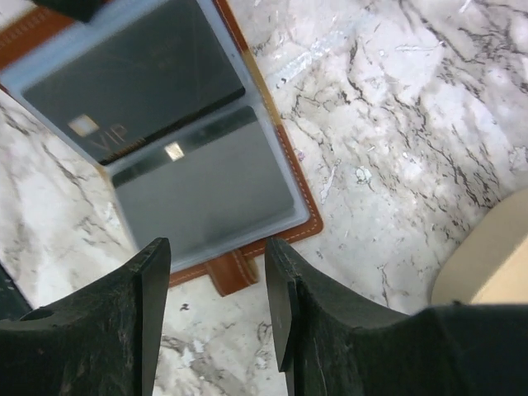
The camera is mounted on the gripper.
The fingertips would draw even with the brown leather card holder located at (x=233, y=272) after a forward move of 1.0 centimetres.
